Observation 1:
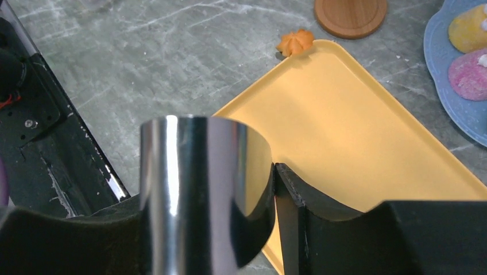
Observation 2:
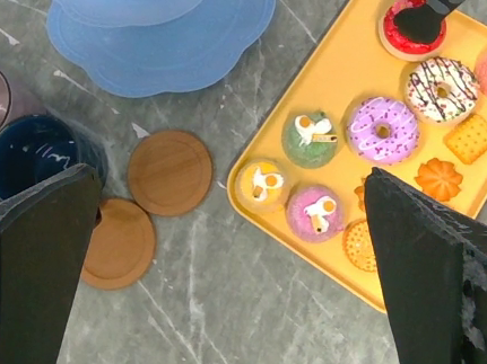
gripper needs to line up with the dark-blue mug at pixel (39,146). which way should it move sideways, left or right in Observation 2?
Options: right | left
left
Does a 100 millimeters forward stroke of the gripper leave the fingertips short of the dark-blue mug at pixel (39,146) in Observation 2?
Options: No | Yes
Yes
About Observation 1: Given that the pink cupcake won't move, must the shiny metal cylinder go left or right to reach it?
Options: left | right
right
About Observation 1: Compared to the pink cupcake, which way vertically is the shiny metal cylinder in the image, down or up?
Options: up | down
down
